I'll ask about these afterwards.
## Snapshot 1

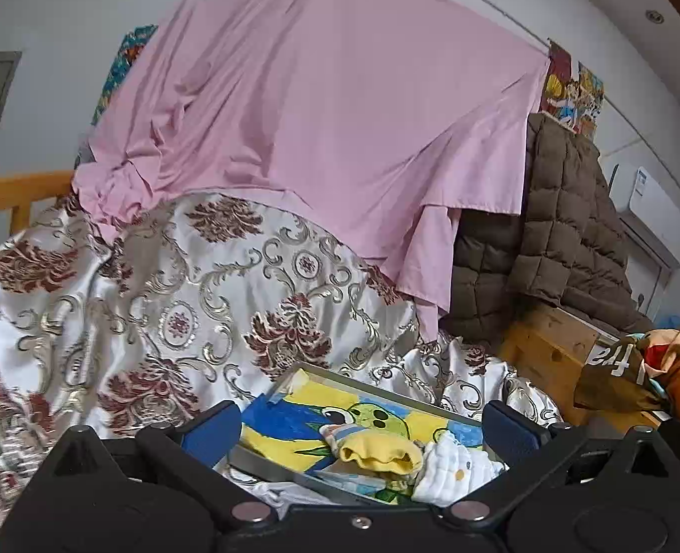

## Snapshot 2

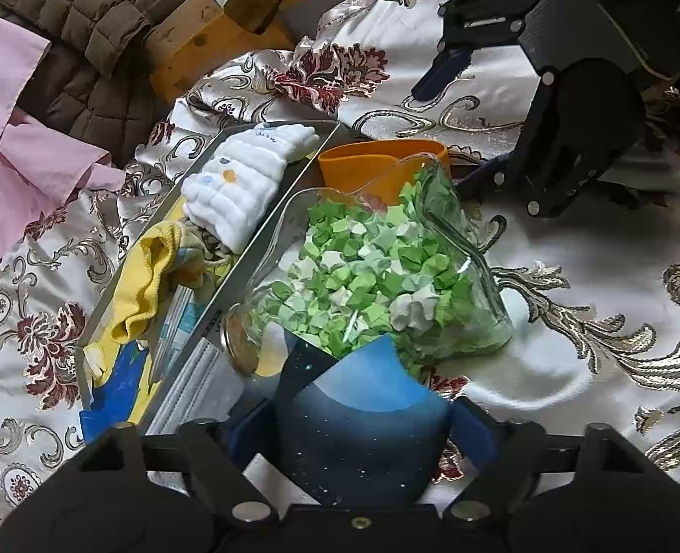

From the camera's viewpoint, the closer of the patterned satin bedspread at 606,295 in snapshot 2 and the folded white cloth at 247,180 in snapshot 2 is the patterned satin bedspread.
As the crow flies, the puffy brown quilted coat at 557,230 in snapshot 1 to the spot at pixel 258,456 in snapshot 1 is 74.8 centimeters.
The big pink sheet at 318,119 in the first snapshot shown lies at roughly 104.6 centimeters from the camera.
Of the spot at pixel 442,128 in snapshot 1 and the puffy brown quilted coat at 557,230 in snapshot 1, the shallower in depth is the puffy brown quilted coat at 557,230 in snapshot 1.
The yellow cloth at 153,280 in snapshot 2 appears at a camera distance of 23.1 centimeters.
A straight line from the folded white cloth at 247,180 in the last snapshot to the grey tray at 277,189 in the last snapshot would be 2.7 centimeters long.
